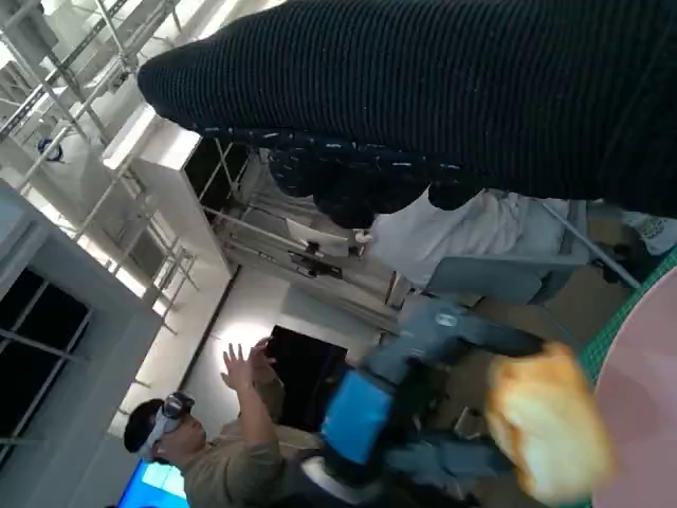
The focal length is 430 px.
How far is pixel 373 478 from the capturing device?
209 mm

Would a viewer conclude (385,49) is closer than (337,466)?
Yes

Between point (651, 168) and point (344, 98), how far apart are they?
60 mm

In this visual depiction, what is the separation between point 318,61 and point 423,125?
26 mm

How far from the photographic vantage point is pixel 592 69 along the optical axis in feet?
0.248

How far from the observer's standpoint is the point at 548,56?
0.079 m

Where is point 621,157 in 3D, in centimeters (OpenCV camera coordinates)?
(5.2, -1.8, 7.8)

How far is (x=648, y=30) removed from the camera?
70 millimetres

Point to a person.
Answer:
[213, 446]

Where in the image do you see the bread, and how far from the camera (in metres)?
(550,434), 0.154 metres

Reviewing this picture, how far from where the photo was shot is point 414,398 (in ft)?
0.694

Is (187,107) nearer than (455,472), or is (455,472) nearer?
(187,107)

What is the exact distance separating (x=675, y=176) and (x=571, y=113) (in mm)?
21

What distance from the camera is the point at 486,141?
0.087 m

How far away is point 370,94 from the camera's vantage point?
0.090m

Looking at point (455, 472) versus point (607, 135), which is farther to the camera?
point (455, 472)

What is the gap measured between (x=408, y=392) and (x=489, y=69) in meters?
0.163

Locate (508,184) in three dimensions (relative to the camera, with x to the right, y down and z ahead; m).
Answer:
(0.037, -0.015, 0.091)

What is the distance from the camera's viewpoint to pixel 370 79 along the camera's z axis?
8.9cm
